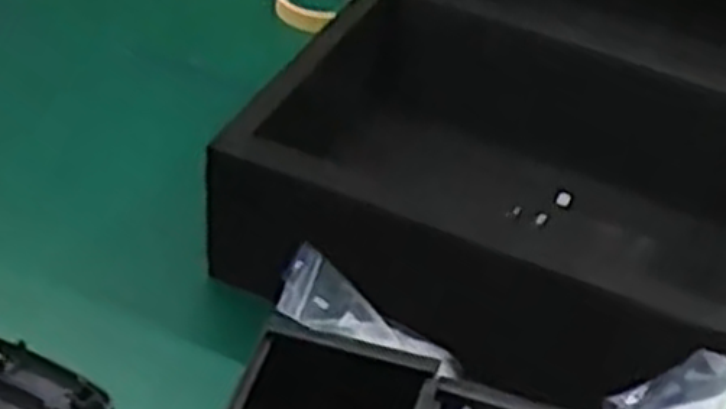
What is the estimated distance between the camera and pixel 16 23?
103.4 centimetres

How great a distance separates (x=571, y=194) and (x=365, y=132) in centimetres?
19.0

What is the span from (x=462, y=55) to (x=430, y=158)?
100 millimetres

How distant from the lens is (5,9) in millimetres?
1048

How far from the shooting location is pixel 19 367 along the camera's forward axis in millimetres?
698

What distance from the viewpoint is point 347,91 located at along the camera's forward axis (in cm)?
81.2

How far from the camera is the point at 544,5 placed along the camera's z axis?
3.464 ft

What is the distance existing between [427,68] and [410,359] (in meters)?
0.30

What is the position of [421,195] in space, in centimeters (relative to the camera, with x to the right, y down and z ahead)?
(4.4, -0.6, 81.6)

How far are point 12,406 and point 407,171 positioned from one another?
0.32 m

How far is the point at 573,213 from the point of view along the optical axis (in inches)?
33.98

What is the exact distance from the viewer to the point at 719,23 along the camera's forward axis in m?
1.16

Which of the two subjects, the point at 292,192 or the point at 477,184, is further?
the point at 477,184

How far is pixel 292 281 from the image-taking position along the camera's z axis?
667 millimetres

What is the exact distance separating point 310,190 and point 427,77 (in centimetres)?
18.3

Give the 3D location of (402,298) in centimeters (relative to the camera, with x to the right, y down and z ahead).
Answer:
(2.7, 6.3, 73.5)

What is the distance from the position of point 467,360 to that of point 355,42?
268 mm

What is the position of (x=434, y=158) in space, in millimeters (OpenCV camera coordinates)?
(56, -36, 849)

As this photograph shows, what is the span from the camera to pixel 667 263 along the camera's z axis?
0.81 metres
